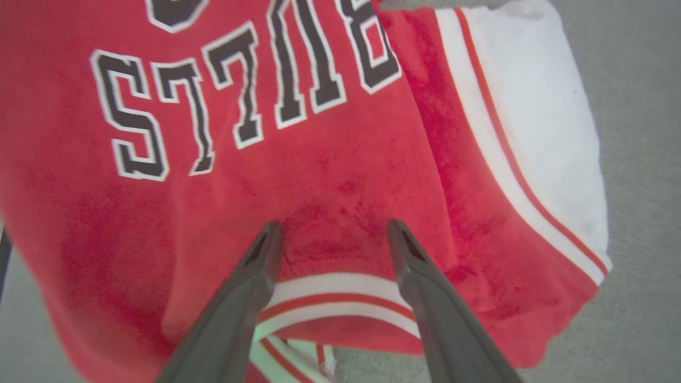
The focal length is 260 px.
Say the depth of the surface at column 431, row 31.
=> approximately 13.8 cm
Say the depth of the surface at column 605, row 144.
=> approximately 16.9 cm
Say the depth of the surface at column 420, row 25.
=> approximately 13.9 cm
